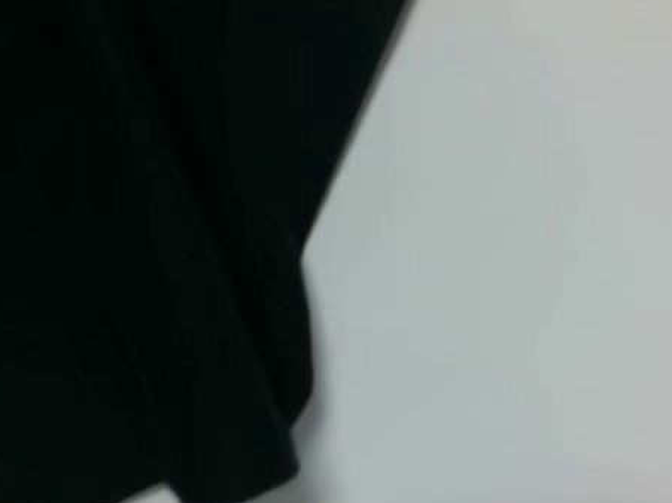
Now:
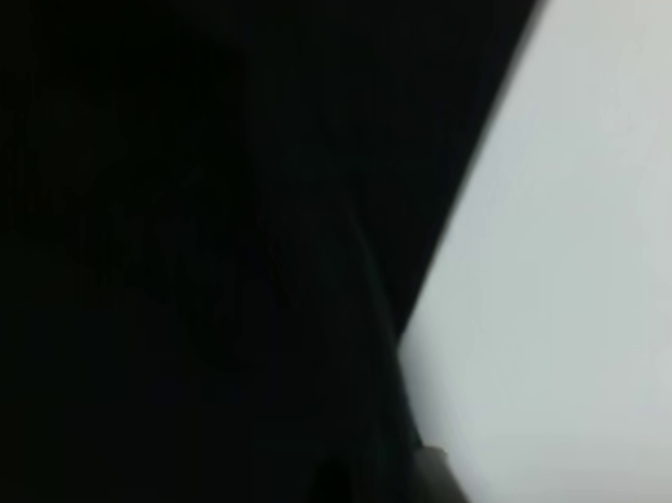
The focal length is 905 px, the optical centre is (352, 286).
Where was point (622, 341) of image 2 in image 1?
[453, 288]
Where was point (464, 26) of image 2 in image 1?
[340, 42]
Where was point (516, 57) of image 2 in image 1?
[378, 68]
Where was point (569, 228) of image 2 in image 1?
[416, 200]
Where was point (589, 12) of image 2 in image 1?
[432, 39]
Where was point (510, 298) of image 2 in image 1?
[370, 251]
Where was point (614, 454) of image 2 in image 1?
[446, 376]
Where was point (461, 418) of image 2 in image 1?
[330, 344]
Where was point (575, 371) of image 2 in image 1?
[418, 310]
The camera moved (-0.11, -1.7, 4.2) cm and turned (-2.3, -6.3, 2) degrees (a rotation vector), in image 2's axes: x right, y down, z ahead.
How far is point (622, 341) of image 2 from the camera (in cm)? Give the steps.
Same point in image 1: (453, 288)
Lens distortion: small
Without the rotation = (453, 288) rotated by (2.3, 6.3, -2) degrees = (555, 246)
Disparity in y = 246 − 341 = -95 px
Pixels from centre = 246 − 286 = -40 px
Depth = (focal length × move down − pixels from centre × move ahead) ÷ disparity = (905 × (-1.7) − (-40) × 4.2) ÷ (-95) = (-1538.5 − (-168)) ÷ (-95) = -1370.5 ÷ (-95) = 14.4 cm
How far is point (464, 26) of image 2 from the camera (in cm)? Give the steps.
Same point in image 1: (340, 42)
Lens distortion: small
Without the rotation = (340, 42) rotated by (2.3, 6.3, -2) degrees = (431, 0)
Disparity in x = 431 − 464 = -33 px
Pixels from centre = 431 − 352 = 79 px
Depth = (focal length × move right − pixels from centre × move ahead) ÷ disparity = (905 × (-0.11) − 79 × 4.2) ÷ (-33) = (-99.55 − 331.8) ÷ (-33) = -431.35 ÷ (-33) = 13.1 cm
